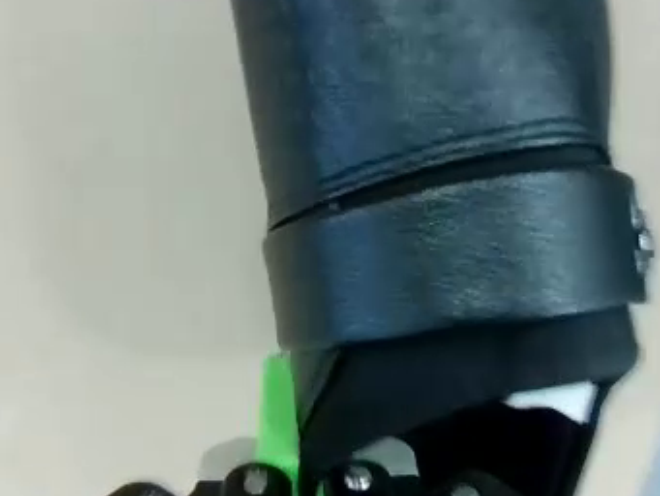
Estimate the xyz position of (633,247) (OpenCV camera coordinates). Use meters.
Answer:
(0.048, 0.000, 0.105)

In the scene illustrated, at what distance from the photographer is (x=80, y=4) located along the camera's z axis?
0.722 feet

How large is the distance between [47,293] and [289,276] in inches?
7.97

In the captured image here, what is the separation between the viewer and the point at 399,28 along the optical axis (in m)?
0.096

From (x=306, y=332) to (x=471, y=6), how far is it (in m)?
0.056

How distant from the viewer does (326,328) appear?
0.351 feet

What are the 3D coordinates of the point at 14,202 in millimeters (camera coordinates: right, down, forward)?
(-124, -17, 258)

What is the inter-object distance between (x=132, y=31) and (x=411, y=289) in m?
0.169

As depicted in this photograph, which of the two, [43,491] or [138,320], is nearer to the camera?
[138,320]

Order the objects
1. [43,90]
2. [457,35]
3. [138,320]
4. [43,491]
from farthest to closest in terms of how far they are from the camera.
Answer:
[43,491] > [138,320] > [43,90] > [457,35]

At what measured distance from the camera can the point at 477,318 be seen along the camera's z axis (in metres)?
0.098

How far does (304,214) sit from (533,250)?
0.115 ft

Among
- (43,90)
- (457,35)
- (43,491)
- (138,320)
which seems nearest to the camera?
(457,35)

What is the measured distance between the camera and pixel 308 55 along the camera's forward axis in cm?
10.2

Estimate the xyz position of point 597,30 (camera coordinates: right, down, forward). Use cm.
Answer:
(4.4, -3.5, 10.5)

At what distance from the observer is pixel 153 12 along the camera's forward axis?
22.2cm

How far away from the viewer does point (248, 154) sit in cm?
24.8

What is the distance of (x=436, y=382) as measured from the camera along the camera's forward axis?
4.18 inches

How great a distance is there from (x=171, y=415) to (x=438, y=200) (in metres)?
0.247

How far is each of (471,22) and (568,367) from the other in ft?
0.175

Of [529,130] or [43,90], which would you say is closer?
[529,130]

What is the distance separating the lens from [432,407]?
108 mm

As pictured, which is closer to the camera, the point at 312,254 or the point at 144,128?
the point at 312,254
